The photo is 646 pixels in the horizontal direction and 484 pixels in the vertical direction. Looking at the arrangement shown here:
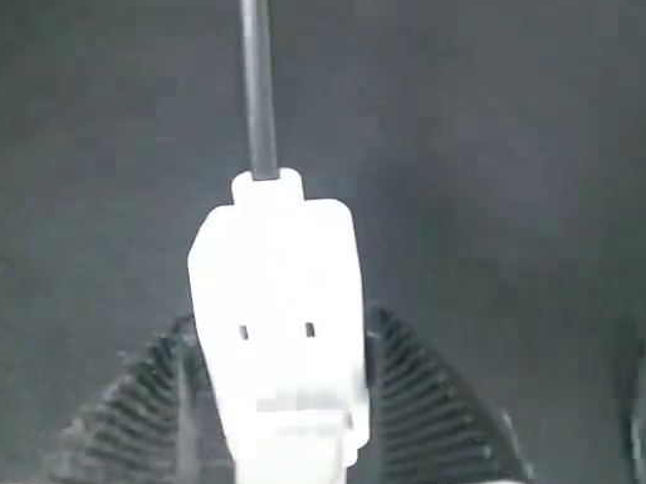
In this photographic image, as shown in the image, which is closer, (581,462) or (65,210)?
(65,210)

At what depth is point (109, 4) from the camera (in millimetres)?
137

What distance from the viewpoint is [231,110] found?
0.147m

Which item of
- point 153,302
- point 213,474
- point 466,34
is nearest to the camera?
point 466,34

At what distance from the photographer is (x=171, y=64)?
14.3 cm

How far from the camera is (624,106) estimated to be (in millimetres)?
153

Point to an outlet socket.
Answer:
(274, 272)

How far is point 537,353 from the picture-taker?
178mm

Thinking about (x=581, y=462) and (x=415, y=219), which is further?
(x=581, y=462)

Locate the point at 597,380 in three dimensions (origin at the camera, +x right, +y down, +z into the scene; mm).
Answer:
(87, 44, 182)

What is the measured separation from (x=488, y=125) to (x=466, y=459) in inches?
3.74

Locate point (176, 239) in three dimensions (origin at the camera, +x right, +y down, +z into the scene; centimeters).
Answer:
(-4.1, -0.1, 15.9)

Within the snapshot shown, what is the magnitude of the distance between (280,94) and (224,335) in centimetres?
6.7

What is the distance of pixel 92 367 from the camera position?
171 mm

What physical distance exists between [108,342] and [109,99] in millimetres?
71

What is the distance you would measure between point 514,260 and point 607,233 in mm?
27

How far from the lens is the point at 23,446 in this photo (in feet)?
0.588

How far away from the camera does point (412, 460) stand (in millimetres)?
87
